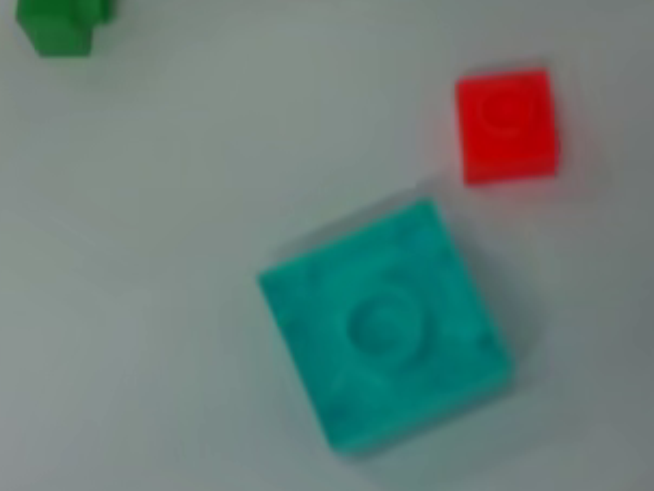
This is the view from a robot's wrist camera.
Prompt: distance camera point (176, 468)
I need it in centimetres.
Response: around 22.1 centimetres

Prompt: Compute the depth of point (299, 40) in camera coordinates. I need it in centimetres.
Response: around 24.4 centimetres

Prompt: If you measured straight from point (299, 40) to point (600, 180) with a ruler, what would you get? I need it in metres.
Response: around 0.061 metres

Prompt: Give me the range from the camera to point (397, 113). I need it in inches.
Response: around 9.3 inches

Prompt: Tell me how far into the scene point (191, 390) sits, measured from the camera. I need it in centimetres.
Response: around 22.5 centimetres

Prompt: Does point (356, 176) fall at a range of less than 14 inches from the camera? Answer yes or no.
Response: yes

